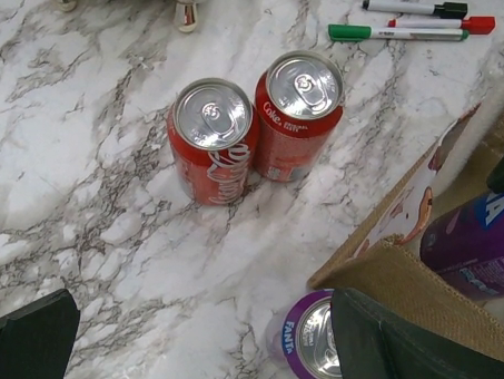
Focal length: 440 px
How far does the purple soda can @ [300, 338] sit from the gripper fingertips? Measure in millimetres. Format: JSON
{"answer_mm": 134}

